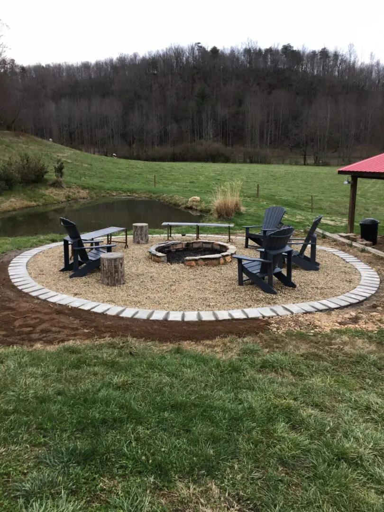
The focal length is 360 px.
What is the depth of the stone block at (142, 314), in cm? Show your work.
Endpoints: (133, 317), (154, 310)
Real size ≈ 22.7 cm
Apparent size = √((154 − 133)² + (317 − 310)²) = 22 px
Depth = focal length × real size ÷ apparent size = 360 × 22.7 ÷ 22 = 371.5 cm
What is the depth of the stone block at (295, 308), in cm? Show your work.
Endpoints: (282, 306), (305, 312)
Real size ≈ 25.5 cm
Apparent size = √((305 − 282)² + (312 − 306)²) = 24 px
Depth = focal length × real size ÷ apparent size = 360 × 25.5 ÷ 24 = 382.5 cm
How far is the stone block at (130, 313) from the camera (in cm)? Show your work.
Endpoints: (119, 315), (138, 309)
Real size ≈ 20.7 cm
Apparent size = √((138 − 119)² + (315 − 309)²) = 20 px
Depth = focal length × real size ÷ apparent size = 360 × 20.7 ÷ 20 = 372.6 cm
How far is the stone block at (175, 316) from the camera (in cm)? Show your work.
Endpoints: (166, 315), (184, 316)
Real size ≈ 18.4 cm
Apparent size = √((184 − 166)² + (316 − 315)²) = 18 px
Depth = focal length × real size ÷ apparent size = 360 × 18.4 ÷ 18 = 368.0 cm
